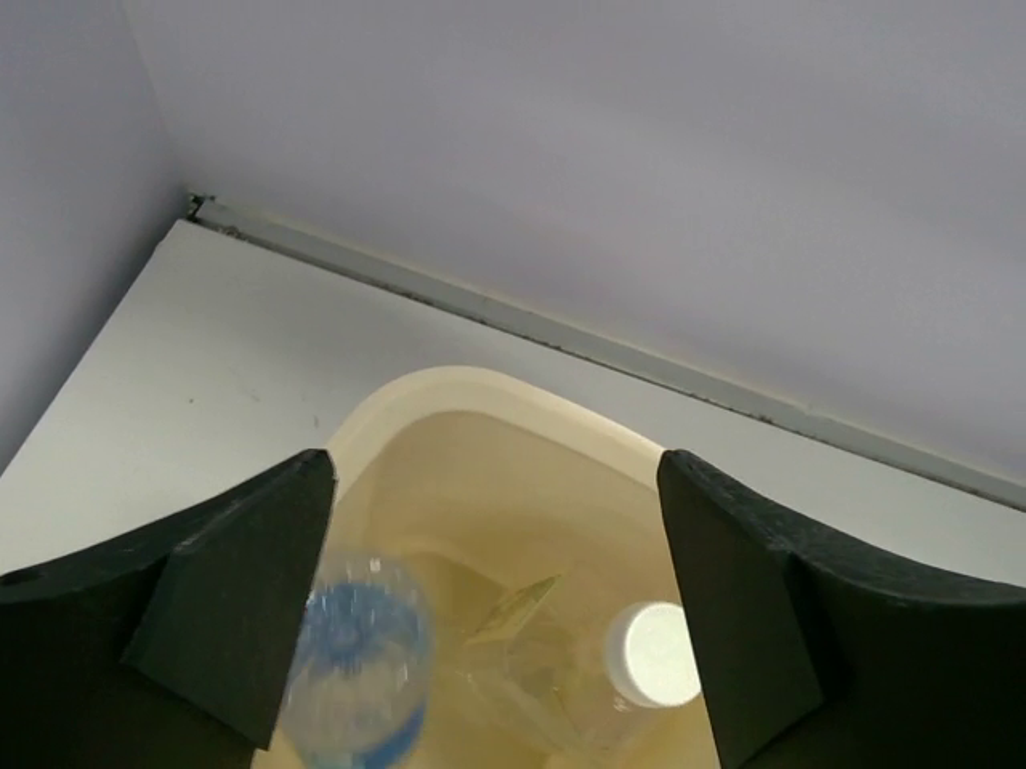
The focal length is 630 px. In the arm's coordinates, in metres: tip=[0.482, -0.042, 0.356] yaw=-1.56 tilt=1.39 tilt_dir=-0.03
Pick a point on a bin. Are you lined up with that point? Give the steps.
Bin: at (481, 390)
Where the gripper would land if lowered straight down: (400, 639)
Gap right in the image ≈ 0.010 m
Gap up in the image ≈ 0.061 m
Image right, in the arm's axes = (cos(yaw), sin(yaw)) = (cos(-1.56), sin(-1.56)) = (0.011, -1.000)
Image up, in the arm's axes = (-sin(yaw), cos(yaw)) = (1.000, 0.011)
Move = gap right · image right + gap up · image up = 0.010 · (0.011, -1.000) + 0.061 · (1.000, 0.011) = (0.061, -0.009) m
New position = tip + move = (0.482, -0.042) + (0.061, -0.009) = (0.543, -0.051) m
Length of the move = √(0.061² + (-0.009)²) = 0.062 m
Lined up (within 0.02 m)? 0.062 ≥ 0.02, so no
